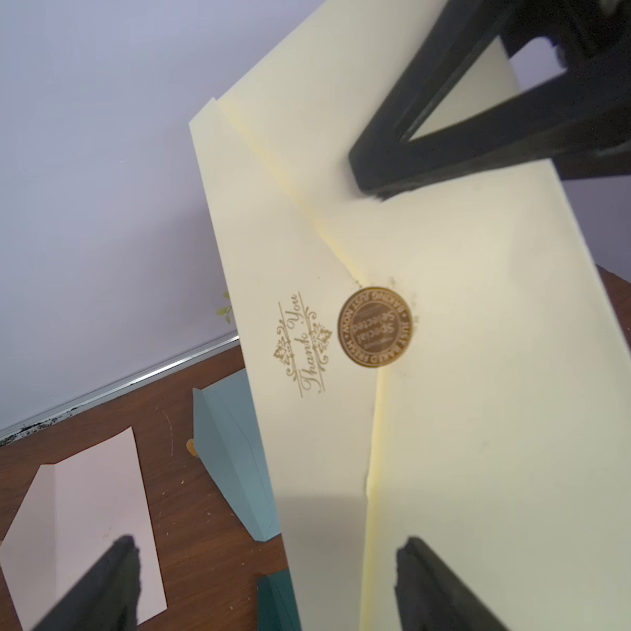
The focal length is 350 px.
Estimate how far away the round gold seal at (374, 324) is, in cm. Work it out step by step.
Actual size ≈ 2.5 cm
Edges: (364, 288), (385, 364)
Size in pixels = sqrt((385 - 364)^2 + (364 - 288)^2) = 79 px
Distance = focal length * actual size / size in pixels = 350 * 2.5 / 79 = 11.1 cm
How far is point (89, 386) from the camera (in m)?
0.529
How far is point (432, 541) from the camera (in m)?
0.103
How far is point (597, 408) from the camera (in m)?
0.086
